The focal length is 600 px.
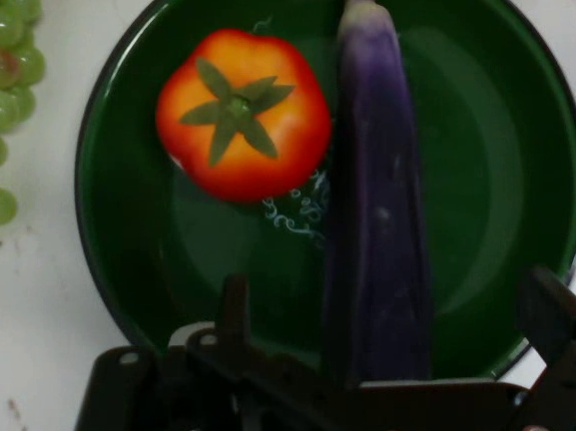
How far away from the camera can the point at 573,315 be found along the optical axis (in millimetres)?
145

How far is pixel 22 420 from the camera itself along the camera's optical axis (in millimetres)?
283

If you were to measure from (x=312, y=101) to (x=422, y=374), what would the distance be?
116 mm

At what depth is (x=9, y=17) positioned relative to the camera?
0.927ft

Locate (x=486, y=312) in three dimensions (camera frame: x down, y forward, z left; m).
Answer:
(0.041, 0.259, -0.084)

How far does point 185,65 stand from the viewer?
25.4 cm

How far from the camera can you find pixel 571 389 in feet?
0.35

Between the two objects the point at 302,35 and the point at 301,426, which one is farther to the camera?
the point at 302,35

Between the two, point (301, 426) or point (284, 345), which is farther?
point (284, 345)

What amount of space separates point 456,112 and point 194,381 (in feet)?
0.65

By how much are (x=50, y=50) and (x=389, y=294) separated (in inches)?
8.25

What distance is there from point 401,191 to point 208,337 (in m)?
0.13

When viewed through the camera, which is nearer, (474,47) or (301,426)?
(301,426)

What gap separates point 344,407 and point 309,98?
0.16 m

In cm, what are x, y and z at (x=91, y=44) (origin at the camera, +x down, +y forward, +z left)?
(-8.7, 30.7, 9.9)

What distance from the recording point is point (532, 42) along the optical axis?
10.51 inches

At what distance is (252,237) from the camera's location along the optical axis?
0.28 metres

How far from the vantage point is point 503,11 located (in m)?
0.27

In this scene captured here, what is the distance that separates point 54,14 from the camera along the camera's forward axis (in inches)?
12.19

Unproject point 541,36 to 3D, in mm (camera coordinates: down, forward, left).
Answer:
(-79, 269, -111)

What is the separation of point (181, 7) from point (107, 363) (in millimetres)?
193
